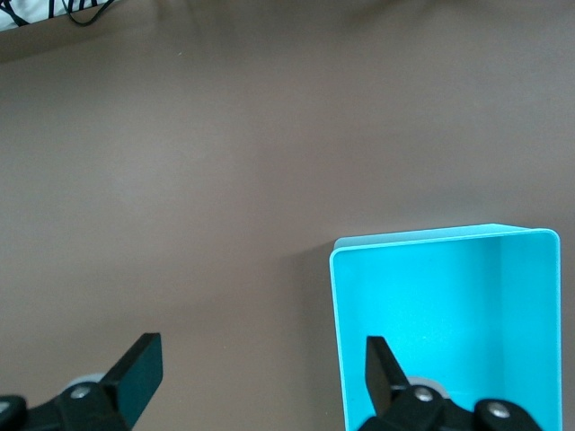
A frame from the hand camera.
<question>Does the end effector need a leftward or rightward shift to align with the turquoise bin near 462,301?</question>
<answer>Right.</answer>
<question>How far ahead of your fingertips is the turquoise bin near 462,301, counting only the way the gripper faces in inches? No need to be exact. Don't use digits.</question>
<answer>Eleven inches.</answer>
